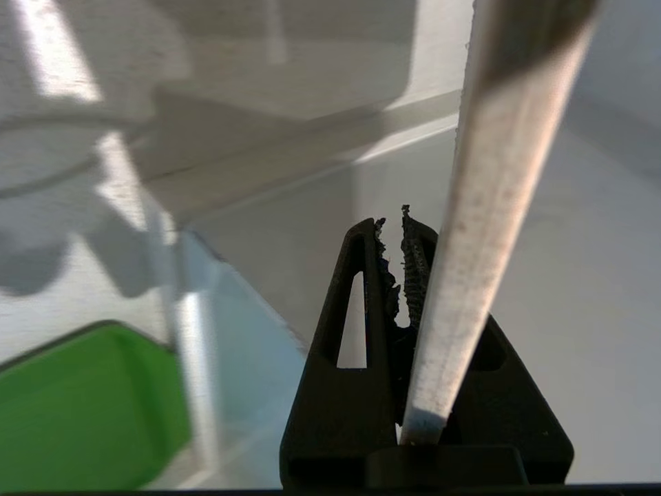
- Can you measure the surface at (x=77, y=208) to the surface at (x=142, y=457)?
A. 218 mm
B. 333 mm
C. 778 mm
D. 509 mm
- B. 333 mm
- the depth at the surface at (x=42, y=331)?
A. 137 mm
B. 345 mm
C. 217 mm
D. 547 mm
- B. 345 mm
- Is distance camera to the surface at (x=77, y=208) smaller than 600 mm?
A. No
B. Yes
- B. Yes
- Give an estimate of the distance between the surface at (x=56, y=145) and the surface at (x=153, y=135).
A. 59 mm
B. 128 mm
C. 87 mm
D. 40 mm
- A. 59 mm
